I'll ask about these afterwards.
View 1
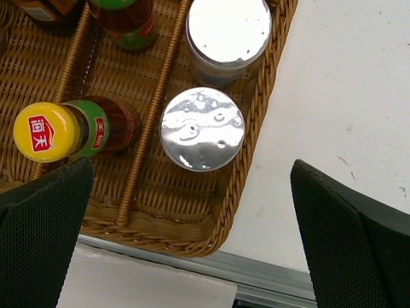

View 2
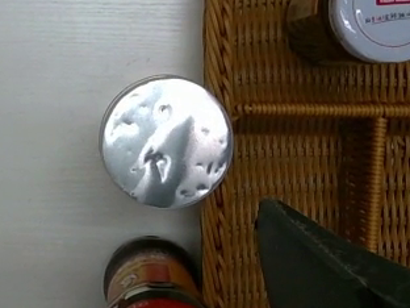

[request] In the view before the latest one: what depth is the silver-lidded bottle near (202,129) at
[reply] 22.3 cm.
